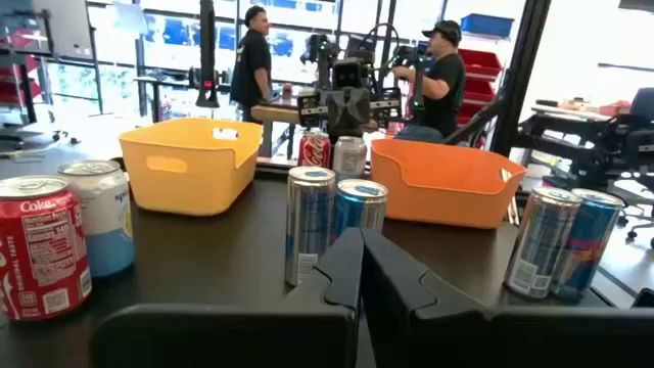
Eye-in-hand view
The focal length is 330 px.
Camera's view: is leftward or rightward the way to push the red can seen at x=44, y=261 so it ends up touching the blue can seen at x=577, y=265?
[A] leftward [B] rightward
[B]
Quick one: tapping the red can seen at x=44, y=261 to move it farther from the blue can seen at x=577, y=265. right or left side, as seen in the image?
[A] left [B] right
[B]
